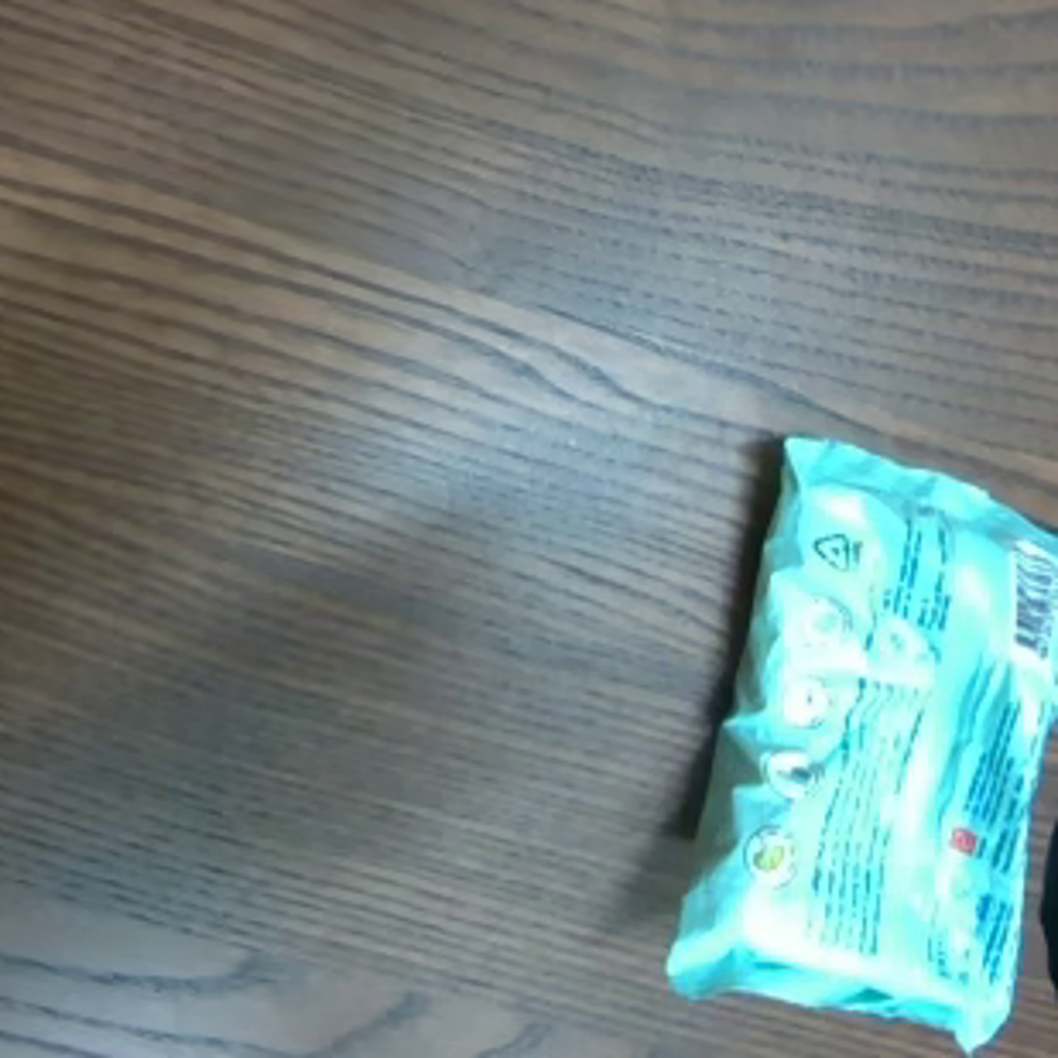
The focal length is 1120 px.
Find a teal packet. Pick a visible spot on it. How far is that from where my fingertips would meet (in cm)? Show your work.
Where the fingertips would meet: at (435, 840), depth ≈ 9.5 cm
Teal packet: at (926, 600), depth ≈ 25.0 cm
Ahead = object depth - fingertip depth = 25.0 - 9.5 = 15.5 cm
Right of the fingertips ≈ 10.9 cm
Down from the fingertips ≈ 0.1 cm
Straight-line distance = sqrt(ahead^2 + right^2 + down^2) = sqrt(15.5^2 + 10.9^2 + 0.1^2) = 18.9 cm
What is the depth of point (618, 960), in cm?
27.0
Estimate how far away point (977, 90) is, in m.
0.276
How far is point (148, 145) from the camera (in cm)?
25.8
